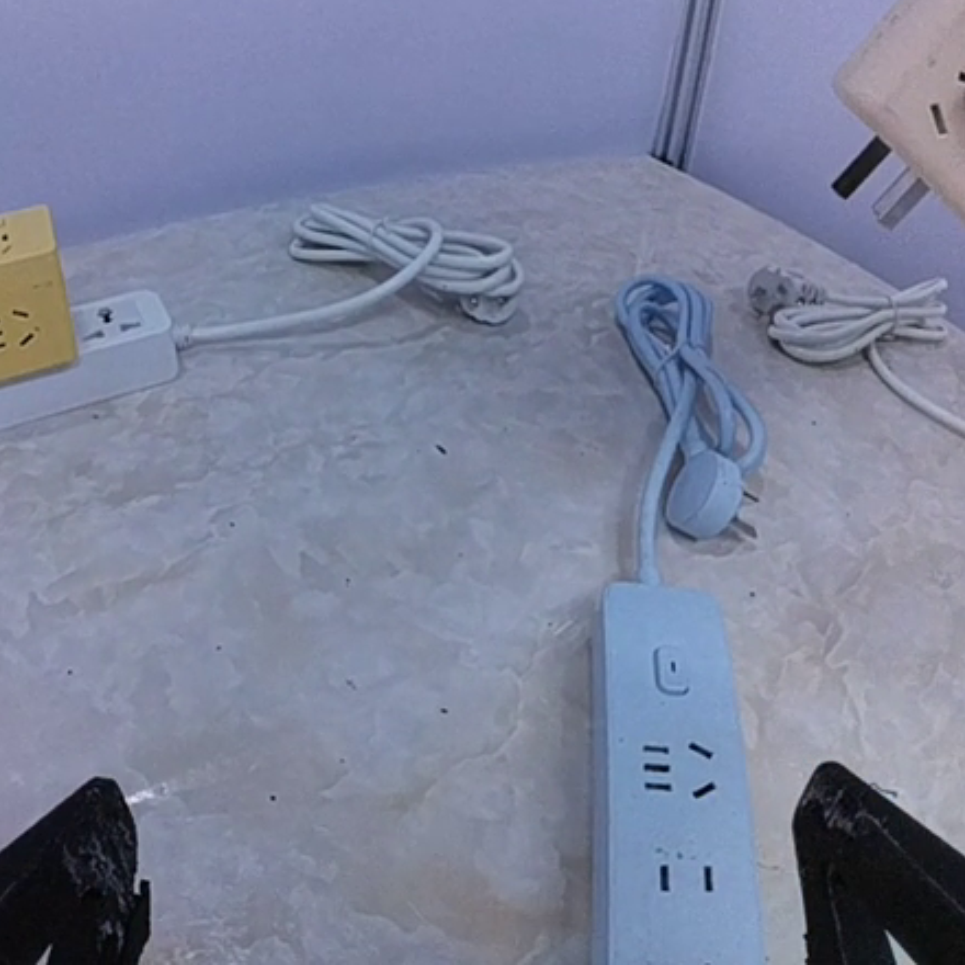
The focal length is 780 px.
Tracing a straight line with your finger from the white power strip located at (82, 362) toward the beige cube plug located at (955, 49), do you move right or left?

Right.

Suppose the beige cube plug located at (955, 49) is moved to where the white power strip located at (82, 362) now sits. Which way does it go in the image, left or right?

Left.

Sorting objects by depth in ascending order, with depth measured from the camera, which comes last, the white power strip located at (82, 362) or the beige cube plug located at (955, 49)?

The white power strip.

